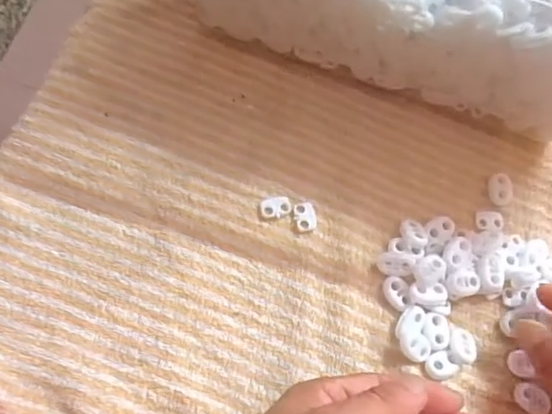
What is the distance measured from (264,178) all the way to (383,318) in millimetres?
112

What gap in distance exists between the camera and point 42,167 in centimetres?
32.6

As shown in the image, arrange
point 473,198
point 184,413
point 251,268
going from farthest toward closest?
point 473,198
point 251,268
point 184,413

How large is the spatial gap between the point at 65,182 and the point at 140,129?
0.184 ft

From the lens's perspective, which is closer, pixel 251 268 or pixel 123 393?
pixel 123 393

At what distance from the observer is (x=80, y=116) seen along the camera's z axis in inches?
13.39

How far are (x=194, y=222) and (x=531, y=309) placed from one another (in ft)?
0.694

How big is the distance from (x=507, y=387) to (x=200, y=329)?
184 millimetres

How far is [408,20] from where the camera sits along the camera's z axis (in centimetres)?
29.2

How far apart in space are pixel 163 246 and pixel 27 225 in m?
0.078

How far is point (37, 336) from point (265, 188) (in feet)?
0.504

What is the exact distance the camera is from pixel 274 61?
0.369m

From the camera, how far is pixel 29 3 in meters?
0.943

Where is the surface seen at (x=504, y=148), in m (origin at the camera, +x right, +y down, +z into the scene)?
(0.157, -0.040, 0.377)

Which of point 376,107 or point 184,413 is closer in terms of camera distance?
point 184,413

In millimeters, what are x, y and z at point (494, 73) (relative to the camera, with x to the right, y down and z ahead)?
(126, -77, 316)

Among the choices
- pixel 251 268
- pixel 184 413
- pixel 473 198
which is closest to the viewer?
pixel 184 413

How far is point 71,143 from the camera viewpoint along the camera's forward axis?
332mm

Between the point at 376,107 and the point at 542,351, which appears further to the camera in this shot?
the point at 376,107

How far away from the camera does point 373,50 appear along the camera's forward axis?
1.070 ft

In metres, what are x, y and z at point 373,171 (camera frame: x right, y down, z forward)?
(0.064, -0.024, 0.361)

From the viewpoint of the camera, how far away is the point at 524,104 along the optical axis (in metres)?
0.339

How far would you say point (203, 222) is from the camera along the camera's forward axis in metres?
0.330
